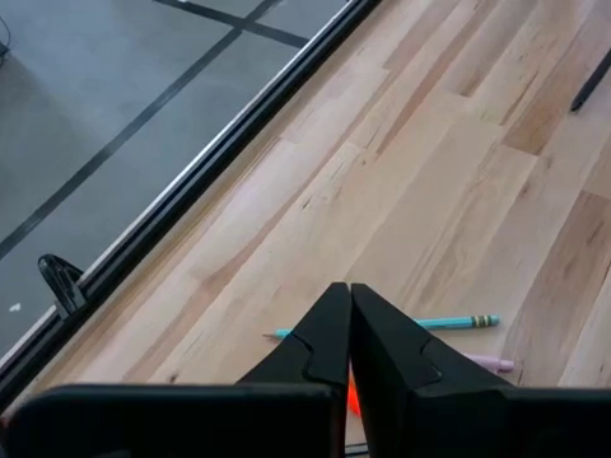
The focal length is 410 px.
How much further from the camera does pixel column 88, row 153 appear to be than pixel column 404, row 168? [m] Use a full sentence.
Along the optical axis, pixel column 88, row 153 lies beyond pixel column 404, row 168 by 1.552 meters.

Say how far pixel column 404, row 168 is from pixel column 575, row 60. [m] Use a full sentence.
The real-world distance between pixel column 404, row 168 and pixel column 575, row 60 is approximately 0.234 meters.

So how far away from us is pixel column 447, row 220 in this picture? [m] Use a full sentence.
Pixel column 447, row 220 has a depth from the camera of 0.373 meters.

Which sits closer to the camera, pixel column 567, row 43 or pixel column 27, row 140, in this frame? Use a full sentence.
Measured from the camera, the closer of pixel column 567, row 43 and pixel column 27, row 140 is pixel column 567, row 43.

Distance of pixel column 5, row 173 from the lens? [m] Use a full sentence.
The distance between the lens and pixel column 5, row 173 is 2.011 meters.

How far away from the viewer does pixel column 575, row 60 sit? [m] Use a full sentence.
The photo places pixel column 575, row 60 at a depth of 0.440 meters.

